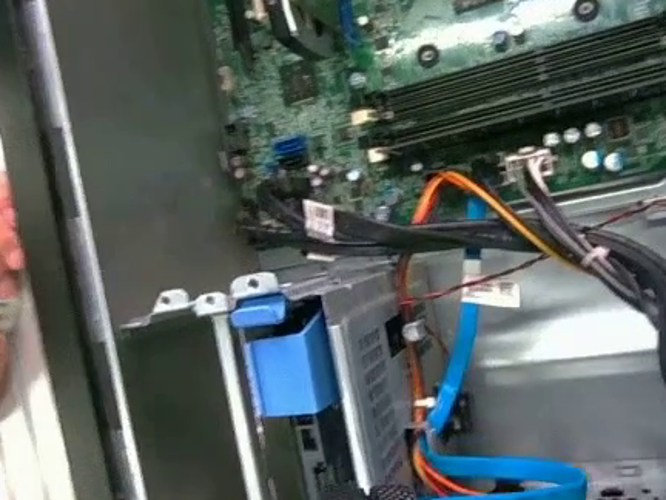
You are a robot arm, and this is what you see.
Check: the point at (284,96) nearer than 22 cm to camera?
no
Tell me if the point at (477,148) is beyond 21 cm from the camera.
yes
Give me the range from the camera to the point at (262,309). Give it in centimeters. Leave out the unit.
19.5
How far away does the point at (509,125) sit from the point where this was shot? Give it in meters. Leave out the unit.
0.288
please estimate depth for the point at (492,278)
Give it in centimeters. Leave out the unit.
26.4
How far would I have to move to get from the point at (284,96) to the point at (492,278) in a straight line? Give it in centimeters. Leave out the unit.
15.9
